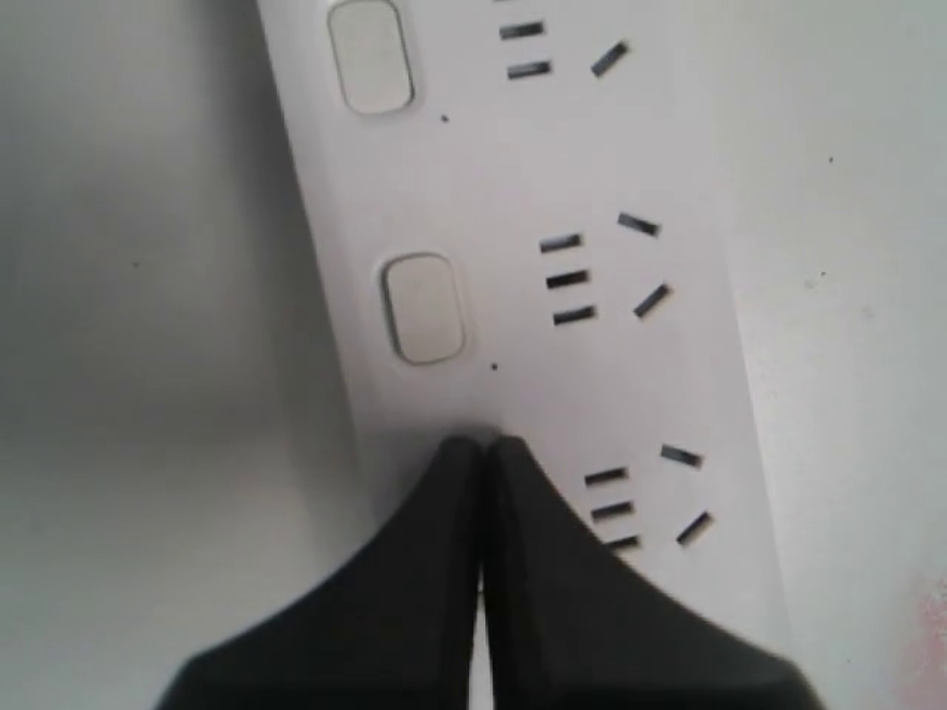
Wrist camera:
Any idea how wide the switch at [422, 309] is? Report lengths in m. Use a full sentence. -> The real width of the switch at [422, 309] is roughly 0.012 metres.
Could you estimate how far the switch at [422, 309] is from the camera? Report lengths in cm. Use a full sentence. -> The estimated depth of the switch at [422, 309] from the camera is 11.5 centimetres.
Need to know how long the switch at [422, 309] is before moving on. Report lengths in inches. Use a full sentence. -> At its longest, the switch at [422, 309] measures roughly 0.7 inches.
